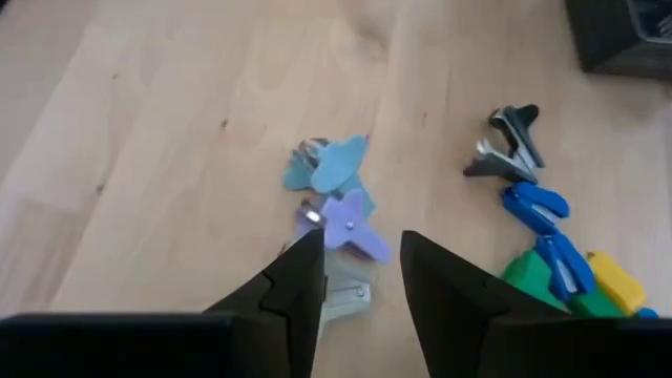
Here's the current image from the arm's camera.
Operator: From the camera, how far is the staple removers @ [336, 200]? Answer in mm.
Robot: 166 mm
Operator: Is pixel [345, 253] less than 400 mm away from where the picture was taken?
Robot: Yes
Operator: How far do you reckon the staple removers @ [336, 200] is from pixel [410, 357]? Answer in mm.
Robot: 101 mm
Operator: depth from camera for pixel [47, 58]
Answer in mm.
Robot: 195 mm
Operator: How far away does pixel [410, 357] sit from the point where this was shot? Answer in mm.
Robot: 190 mm
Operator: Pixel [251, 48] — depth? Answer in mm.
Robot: 222 mm
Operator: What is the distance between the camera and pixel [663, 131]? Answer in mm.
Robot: 275 mm
